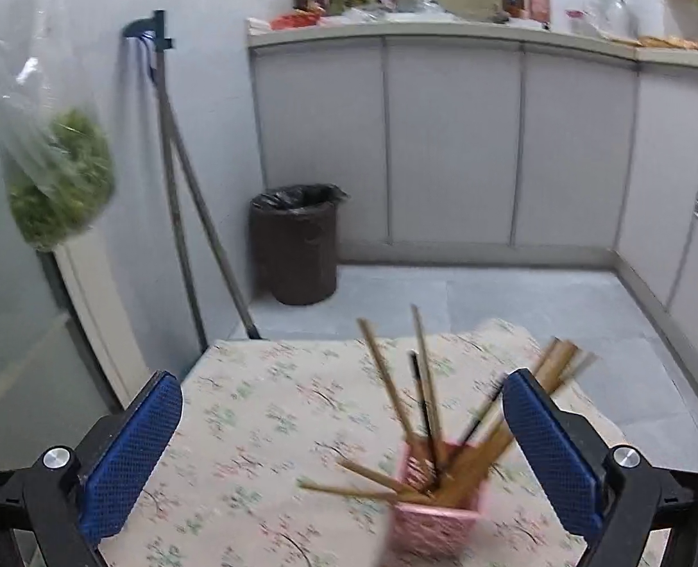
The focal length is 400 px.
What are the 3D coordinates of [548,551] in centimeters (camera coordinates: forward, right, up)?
(28.1, 19.2, -26.1)

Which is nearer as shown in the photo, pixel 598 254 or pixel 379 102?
pixel 379 102

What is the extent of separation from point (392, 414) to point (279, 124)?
0.970m

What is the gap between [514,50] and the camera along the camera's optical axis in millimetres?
911

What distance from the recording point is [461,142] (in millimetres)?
1081

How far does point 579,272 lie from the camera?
48.26 inches

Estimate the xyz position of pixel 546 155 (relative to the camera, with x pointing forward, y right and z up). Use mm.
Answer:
(1053, 602, 383)

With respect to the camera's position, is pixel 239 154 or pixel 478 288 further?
pixel 478 288

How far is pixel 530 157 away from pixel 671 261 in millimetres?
528

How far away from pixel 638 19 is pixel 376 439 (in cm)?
180.1

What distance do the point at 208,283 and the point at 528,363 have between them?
0.726m

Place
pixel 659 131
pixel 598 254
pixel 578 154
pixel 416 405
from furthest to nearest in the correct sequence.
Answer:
pixel 598 254
pixel 578 154
pixel 659 131
pixel 416 405

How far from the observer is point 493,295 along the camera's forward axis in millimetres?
1150

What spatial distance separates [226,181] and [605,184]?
1.154m

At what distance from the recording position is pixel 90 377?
16.04 inches

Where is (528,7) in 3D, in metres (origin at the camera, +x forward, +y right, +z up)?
(1.242, 0.770, 1.155)

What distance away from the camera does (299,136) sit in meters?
1.144

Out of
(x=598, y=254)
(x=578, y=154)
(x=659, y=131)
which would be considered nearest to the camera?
(x=659, y=131)

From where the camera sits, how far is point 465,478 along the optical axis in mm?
282

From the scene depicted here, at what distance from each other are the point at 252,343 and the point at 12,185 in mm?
436

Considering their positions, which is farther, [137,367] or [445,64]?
[445,64]

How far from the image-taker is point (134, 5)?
0.504 metres

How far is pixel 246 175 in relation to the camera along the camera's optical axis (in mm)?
1098
